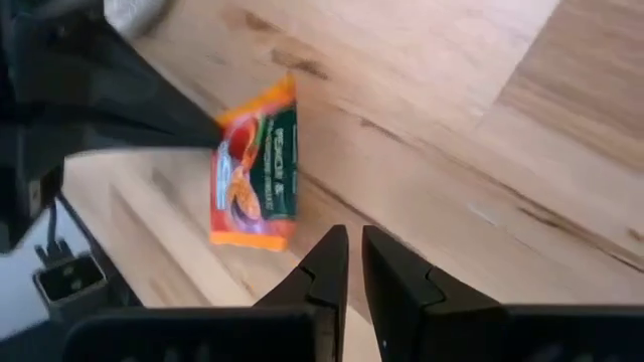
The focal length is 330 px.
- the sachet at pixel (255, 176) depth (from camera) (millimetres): 144
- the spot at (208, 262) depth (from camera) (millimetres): 207
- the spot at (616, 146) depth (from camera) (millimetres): 77
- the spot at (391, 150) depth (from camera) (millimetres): 113
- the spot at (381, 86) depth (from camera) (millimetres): 109
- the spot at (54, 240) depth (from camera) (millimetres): 327
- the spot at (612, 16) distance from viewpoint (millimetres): 73
